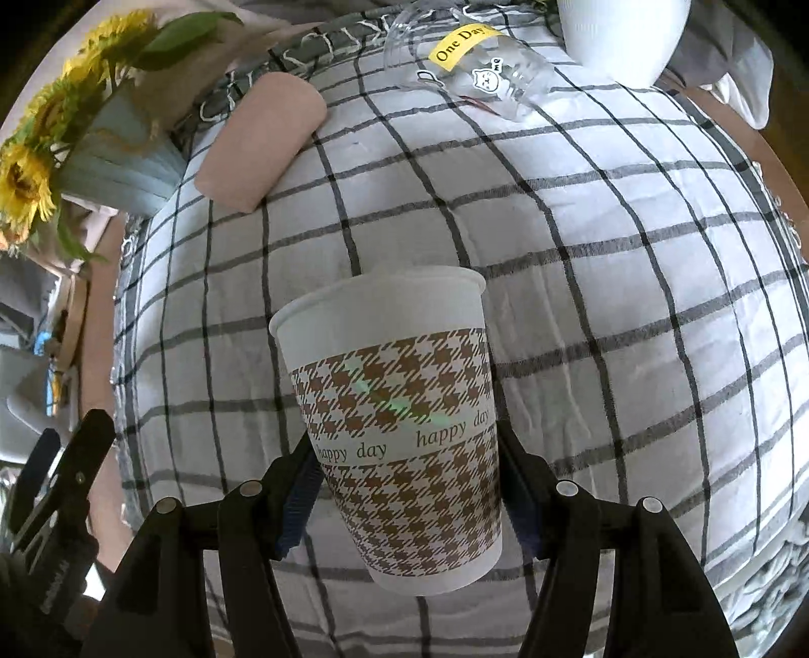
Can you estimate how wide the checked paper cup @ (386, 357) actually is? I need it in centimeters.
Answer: 5.0
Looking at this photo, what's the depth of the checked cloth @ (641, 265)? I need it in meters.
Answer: 0.139
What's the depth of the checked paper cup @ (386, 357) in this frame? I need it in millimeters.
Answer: 70
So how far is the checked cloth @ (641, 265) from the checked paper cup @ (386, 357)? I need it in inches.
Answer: 6.5
